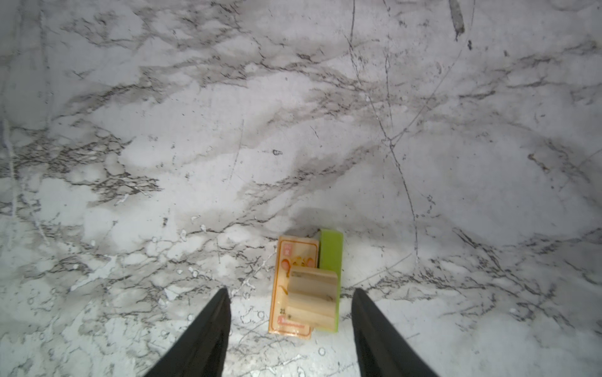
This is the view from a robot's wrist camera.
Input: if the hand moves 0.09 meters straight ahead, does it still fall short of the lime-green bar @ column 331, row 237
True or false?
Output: False.
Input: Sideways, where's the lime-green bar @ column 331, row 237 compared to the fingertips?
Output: 2.9 centimeters right.
